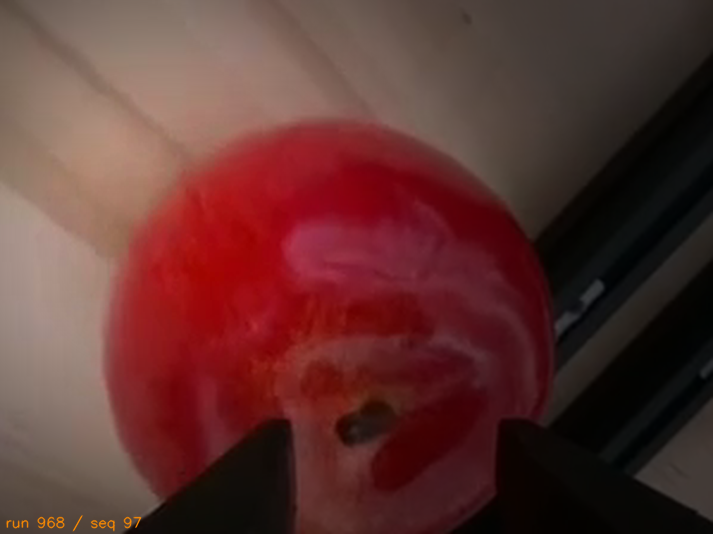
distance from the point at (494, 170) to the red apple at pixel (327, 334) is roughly 97 millimetres
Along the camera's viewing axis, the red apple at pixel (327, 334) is 113 millimetres out.
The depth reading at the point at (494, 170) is 196 millimetres.
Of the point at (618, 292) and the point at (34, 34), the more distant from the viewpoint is the point at (618, 292).
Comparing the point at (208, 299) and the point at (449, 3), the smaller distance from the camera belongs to the point at (208, 299).
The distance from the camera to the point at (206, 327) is 115 millimetres.
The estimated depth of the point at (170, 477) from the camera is 124 millimetres.
